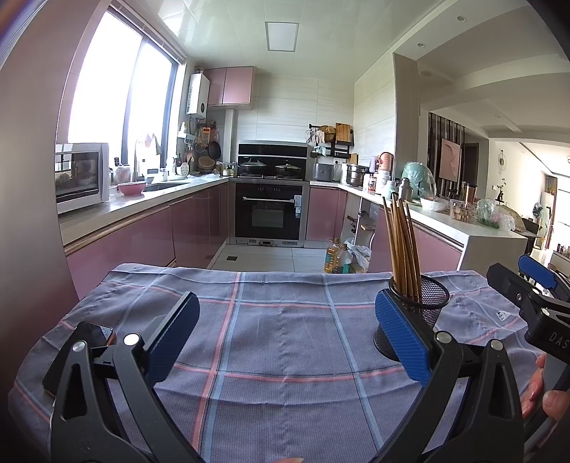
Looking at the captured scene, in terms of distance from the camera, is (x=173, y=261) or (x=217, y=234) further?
(x=217, y=234)

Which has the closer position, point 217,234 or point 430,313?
point 430,313

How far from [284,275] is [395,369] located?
0.278 meters

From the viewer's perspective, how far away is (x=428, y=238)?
2.742 ft

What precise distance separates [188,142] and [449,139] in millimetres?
4083

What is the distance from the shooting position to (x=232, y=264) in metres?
2.079

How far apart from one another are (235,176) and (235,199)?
1.285 ft

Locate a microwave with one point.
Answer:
(82, 176)

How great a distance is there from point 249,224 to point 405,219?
232.3 centimetres

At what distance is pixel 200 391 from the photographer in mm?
174

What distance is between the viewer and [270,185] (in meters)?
2.410

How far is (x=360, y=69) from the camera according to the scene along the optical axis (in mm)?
2079

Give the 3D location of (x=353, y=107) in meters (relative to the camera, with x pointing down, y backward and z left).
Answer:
(-1.755, -2.677, -0.950)

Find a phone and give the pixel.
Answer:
(62, 360)

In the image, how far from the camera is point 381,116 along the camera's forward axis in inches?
74.19

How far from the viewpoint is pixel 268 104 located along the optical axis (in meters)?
2.642

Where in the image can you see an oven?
(269, 213)

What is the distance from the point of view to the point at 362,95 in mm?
2298

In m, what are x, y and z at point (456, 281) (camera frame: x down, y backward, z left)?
(0.131, -0.425, -0.434)

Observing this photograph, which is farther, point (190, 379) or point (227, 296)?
point (227, 296)
